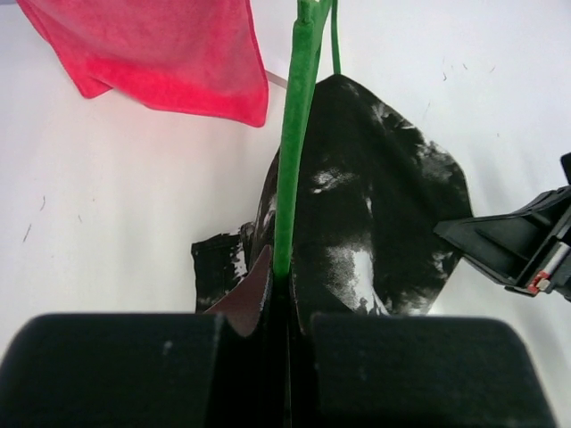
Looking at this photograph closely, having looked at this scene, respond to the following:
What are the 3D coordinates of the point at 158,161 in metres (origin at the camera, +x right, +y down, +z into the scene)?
(-0.173, -0.073, 0.472)

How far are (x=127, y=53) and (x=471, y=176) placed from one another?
1.617 ft

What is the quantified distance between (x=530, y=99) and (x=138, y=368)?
2.193ft

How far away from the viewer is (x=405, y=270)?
1.043ft

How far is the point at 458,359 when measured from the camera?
32mm

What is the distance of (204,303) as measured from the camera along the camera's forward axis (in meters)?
0.411

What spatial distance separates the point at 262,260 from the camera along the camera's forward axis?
0.129m

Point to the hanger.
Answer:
(294,134)

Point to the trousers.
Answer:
(375,224)

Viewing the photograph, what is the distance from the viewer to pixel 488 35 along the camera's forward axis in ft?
1.871

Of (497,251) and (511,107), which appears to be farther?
(511,107)

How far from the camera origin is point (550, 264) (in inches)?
11.13

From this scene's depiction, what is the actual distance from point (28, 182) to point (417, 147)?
0.475 m

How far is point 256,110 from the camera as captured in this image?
48.3cm

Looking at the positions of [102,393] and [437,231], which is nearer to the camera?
[102,393]

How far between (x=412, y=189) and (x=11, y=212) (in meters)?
0.480

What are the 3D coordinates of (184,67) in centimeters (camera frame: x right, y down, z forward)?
(-13.5, -19.7, 46.2)

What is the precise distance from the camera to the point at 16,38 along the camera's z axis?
51.5 cm

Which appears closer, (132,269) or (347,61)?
(132,269)
